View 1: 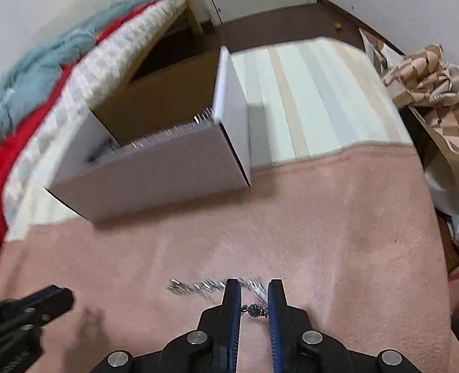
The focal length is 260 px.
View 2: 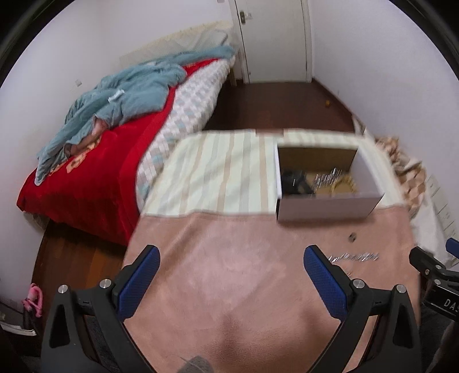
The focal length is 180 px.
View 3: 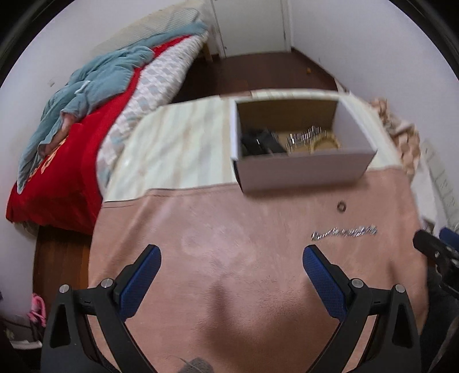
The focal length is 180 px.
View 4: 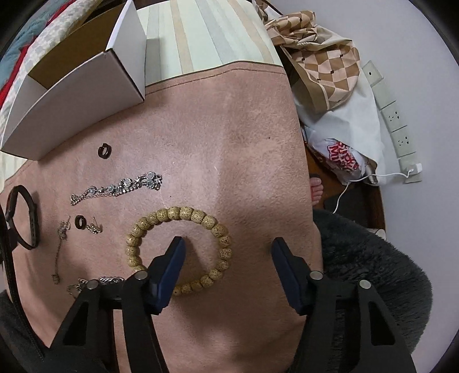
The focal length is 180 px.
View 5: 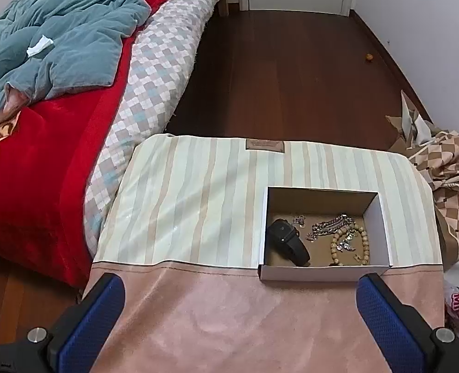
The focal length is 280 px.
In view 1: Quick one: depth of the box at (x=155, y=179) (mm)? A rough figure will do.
about 195mm
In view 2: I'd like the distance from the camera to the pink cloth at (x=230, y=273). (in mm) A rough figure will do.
about 247mm
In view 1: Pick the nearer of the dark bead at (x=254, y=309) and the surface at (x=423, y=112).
the dark bead at (x=254, y=309)
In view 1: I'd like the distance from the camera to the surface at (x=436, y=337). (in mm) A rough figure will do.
about 94mm
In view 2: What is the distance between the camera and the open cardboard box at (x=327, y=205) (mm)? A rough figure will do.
about 234mm
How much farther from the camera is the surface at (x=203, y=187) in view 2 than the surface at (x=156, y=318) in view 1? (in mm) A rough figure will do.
191mm
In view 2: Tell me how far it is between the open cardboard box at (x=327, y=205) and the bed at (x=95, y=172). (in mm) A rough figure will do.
about 565mm
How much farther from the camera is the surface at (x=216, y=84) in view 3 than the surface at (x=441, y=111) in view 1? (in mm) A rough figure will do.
830mm
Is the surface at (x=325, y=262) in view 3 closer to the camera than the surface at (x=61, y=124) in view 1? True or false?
true
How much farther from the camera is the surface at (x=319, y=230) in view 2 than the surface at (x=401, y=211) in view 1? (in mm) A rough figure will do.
113mm
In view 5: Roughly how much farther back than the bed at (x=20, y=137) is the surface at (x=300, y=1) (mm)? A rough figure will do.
about 1364mm
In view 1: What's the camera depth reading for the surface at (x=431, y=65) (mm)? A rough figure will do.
about 431mm
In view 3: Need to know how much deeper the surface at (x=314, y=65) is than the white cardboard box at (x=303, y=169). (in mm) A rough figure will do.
about 1066mm
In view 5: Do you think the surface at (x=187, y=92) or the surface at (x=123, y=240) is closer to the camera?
the surface at (x=123, y=240)
